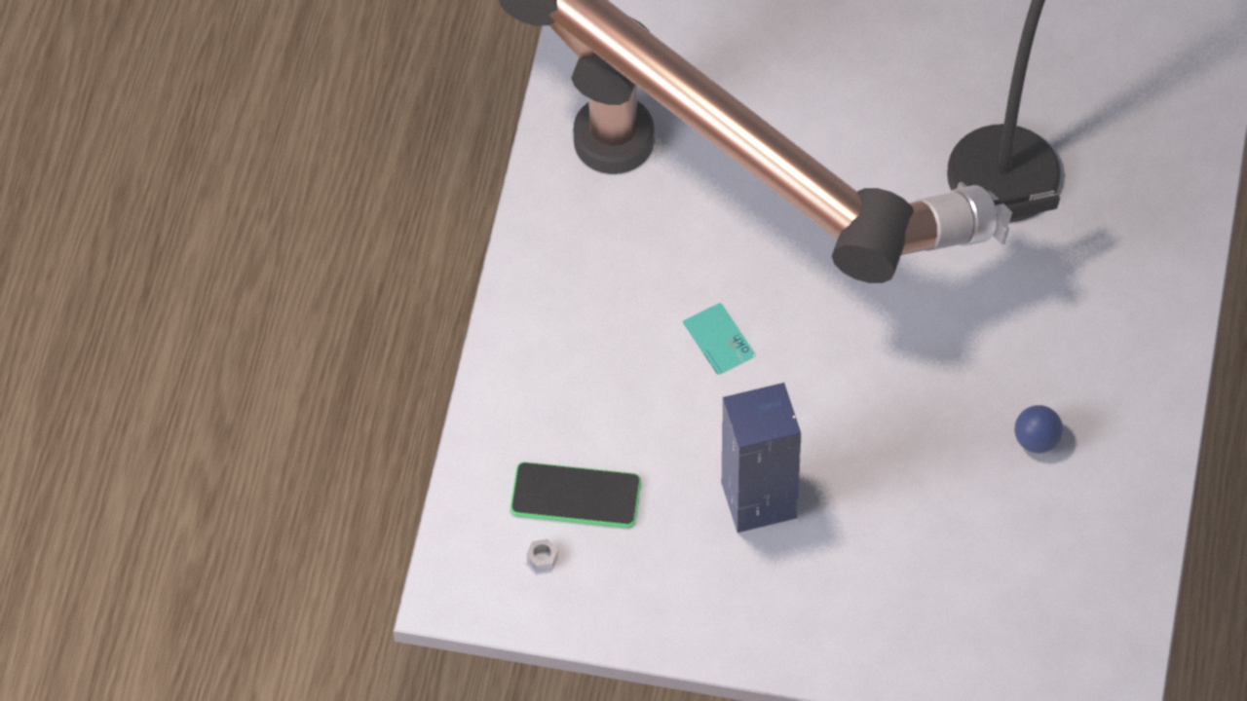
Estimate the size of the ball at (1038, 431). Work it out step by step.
Physical size ≈ 5.5 cm
Edge pixels: (1038, 405), (1038, 453)
Size in the image = 453 - 405 = 48 px
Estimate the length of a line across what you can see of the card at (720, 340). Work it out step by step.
Physical size ≈ 8.1 cm
Edge pixels: (701, 311), (737, 365)
Size in the image = sqrt((737 - 701)^2 + (365 - 311)^2) = 65 px
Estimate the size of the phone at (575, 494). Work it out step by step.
Physical size ≈ 14.5 cm
Edge pixels: (514, 488), (638, 501)
Size in the image = sqrt((638 - 514)^2 + (501 - 488)^2) = 125 px
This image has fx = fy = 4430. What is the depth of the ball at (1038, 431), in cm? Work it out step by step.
Depth = focal length * physical size / size in the image = 4430 * 5.5 / 48 = 507.6 cm
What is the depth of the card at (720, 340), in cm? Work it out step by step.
Depth = focal length * physical size / size in the image = 4430 * 8.1 / 65 = 552.0 cm
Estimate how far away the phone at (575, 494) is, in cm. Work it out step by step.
Depth = focal length * physical size / size in the image = 4430 * 14.5 / 125 = 513.9 cm
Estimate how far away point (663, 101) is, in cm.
509.1
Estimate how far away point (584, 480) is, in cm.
515.0
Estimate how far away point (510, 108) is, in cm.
645.8
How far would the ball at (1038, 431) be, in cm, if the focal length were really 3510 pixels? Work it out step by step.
Depth = focal length * physical size / size in the image = 3510 * 5.5 / 48 = 402.2 cm
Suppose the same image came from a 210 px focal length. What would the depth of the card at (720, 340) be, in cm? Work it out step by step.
Depth = focal length * physical size / size in the image = 210 * 8.1 / 65 = 26.2 cm
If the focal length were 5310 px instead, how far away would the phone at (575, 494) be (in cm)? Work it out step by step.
Depth = focal length * physical size / size in the image = 5310 * 14.5 / 125 = 616.0 cm
